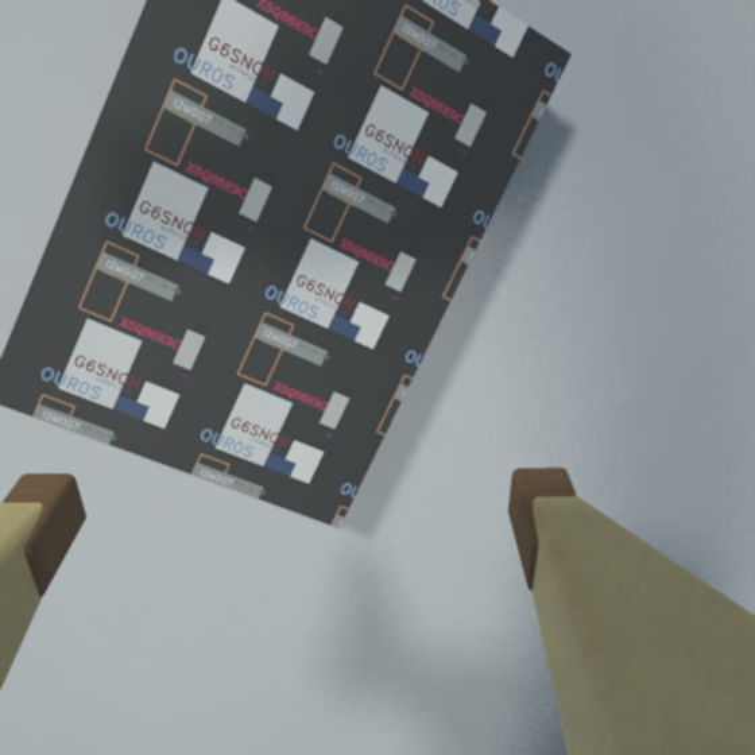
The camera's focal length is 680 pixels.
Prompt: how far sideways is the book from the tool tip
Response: Left: 1.8 centimeters.

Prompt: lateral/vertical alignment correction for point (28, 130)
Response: Left: 9.8 centimeters, up: 3.4 centimeters.

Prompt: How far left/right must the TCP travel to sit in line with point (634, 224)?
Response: Right: 11.6 centimeters.

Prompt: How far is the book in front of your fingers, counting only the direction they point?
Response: About 11.6 centimeters.

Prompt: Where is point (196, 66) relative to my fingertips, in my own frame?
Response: Left: 3.8 centimeters, up: 5.4 centimeters, forward: 12.5 centimeters.

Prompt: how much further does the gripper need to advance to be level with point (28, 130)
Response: About 14.2 centimeters.

